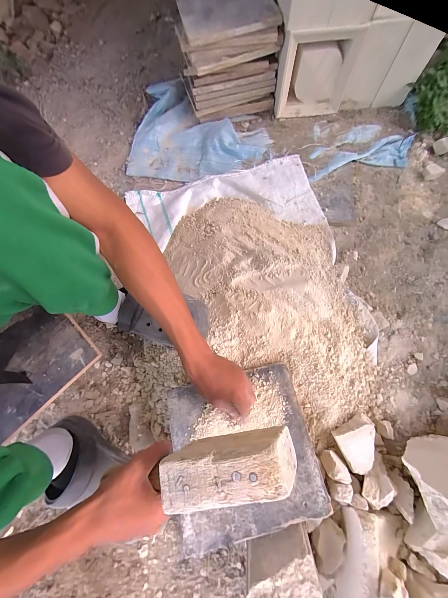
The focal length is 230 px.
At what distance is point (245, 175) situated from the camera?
0.676m

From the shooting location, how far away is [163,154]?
721mm

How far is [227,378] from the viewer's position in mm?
358

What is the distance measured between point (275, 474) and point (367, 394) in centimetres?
34.3

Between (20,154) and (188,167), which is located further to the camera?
(188,167)

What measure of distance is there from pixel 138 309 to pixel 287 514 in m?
0.431

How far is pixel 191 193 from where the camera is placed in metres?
0.668

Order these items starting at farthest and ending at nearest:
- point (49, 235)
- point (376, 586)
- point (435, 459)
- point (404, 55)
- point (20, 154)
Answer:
point (404, 55)
point (435, 459)
point (376, 586)
point (49, 235)
point (20, 154)

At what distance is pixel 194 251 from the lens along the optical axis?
572 millimetres

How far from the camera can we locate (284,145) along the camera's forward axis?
70.0 cm

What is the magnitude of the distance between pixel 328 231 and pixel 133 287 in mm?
541

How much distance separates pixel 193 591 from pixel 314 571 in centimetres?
22.5

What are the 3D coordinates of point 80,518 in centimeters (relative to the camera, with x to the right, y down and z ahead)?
(-15.5, 23.6, 24.4)

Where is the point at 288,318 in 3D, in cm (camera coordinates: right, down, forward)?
(13.3, 4.0, 46.3)

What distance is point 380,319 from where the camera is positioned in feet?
1.638

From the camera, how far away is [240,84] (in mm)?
708

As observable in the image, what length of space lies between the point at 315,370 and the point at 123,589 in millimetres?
513

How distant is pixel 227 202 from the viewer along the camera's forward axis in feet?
2.130

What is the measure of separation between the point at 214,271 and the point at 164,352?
0.705ft

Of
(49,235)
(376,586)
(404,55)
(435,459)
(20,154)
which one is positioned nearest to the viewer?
(20,154)

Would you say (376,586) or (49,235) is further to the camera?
(376,586)

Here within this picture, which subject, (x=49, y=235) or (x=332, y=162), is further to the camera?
(x=332, y=162)

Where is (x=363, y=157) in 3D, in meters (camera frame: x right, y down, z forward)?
(0.431, -0.437, 0.697)
